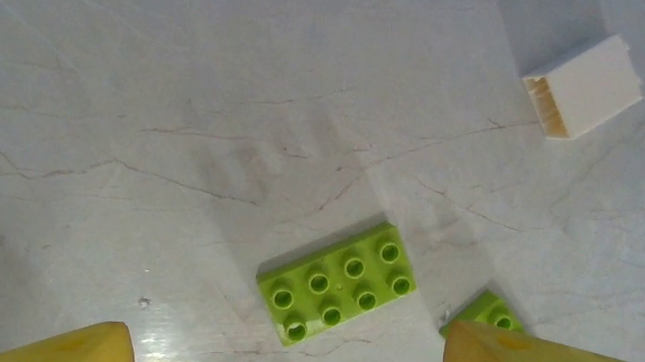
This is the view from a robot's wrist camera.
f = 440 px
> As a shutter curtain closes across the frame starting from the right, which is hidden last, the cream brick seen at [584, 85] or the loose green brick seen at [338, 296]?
the loose green brick
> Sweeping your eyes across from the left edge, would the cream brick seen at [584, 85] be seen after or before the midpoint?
after
